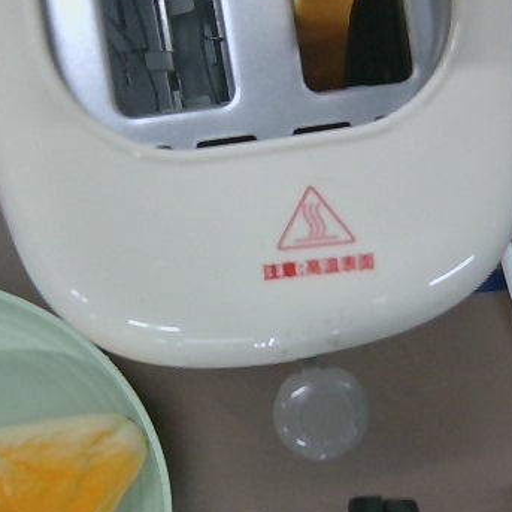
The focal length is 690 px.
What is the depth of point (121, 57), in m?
0.16
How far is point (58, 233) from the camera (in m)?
0.15
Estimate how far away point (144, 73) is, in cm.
16.9
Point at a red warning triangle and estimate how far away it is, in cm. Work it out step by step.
Position in the image: (317, 226)
Edge pixels: (312, 187), (316, 246)
Span in the image = sqrt((316 - 312)^2 + (246 - 187)^2) = 59 px
Actual span: about 1.3 cm
Distance from the camera = focal length * actual span / span in the image = 690 * 1.3 / 59 = 15.2 cm
